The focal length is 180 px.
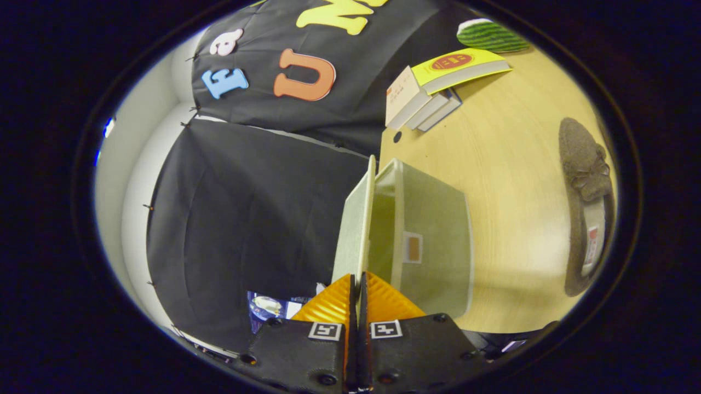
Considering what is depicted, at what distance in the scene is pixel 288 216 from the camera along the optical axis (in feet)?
3.16

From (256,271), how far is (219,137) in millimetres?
997

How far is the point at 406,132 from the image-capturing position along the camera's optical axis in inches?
25.31

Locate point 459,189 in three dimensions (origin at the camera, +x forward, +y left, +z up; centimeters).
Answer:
(34.8, -23.5, 2.5)

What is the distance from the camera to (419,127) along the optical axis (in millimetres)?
486

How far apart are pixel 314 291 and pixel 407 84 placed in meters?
1.33

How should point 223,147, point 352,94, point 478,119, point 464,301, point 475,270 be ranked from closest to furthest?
point 464,301 → point 475,270 → point 478,119 → point 352,94 → point 223,147

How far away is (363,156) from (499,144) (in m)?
0.92

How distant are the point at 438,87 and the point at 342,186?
82.5 centimetres

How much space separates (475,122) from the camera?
31.0cm

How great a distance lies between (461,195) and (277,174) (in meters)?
0.92

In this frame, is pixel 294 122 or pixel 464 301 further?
pixel 294 122

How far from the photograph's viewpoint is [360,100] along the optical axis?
701 millimetres

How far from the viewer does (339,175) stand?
1.05 meters

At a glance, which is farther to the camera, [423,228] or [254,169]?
[254,169]

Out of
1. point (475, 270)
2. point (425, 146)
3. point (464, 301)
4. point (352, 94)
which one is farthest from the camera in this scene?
point (352, 94)

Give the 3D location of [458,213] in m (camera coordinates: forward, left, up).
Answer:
(0.283, -0.187, -0.030)

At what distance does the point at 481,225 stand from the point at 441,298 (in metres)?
0.17

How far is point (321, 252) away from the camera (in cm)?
102.7

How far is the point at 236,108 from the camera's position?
0.73m

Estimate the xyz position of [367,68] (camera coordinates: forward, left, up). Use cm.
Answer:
(52.2, -5.0, 61.4)

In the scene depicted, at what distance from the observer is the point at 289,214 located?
3.163 feet

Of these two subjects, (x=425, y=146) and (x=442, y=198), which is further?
(x=425, y=146)
